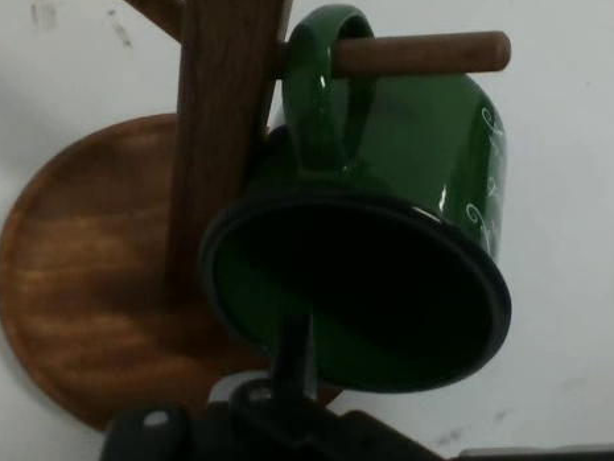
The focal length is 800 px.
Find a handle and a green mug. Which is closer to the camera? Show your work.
Handle: pixel (321, 140), depth ≈ 22.0 cm
Green mug: pixel (369, 250), depth ≈ 31.1 cm
Comparison: 22.0 < 31.1
Answer: handle
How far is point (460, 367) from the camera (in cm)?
25.4
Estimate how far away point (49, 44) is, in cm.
37.8
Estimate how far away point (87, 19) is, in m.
0.392
